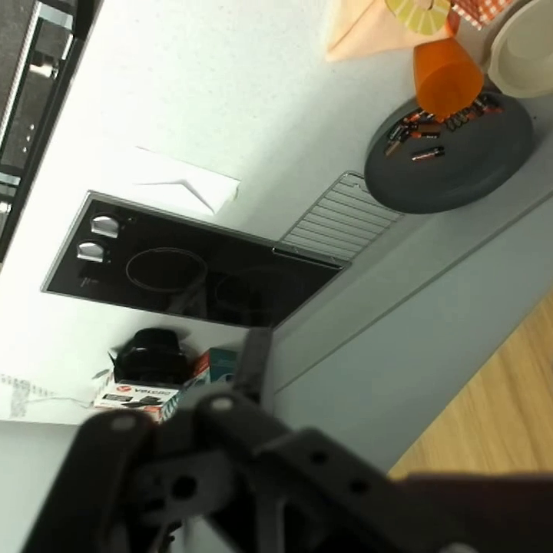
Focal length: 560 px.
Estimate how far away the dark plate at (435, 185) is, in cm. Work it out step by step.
Physical size ≈ 25.8 cm
Opposite edges: (365, 162), (533, 144)
Apparent size = √((533 - 365)² + (162 - 144)²) = 169 px
Distance = focal length · physical size / apparent size = 560 · 25.8 / 169 = 85.5 cm
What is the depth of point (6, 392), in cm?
140.0
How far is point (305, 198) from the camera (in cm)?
92.9
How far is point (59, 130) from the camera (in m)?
0.743
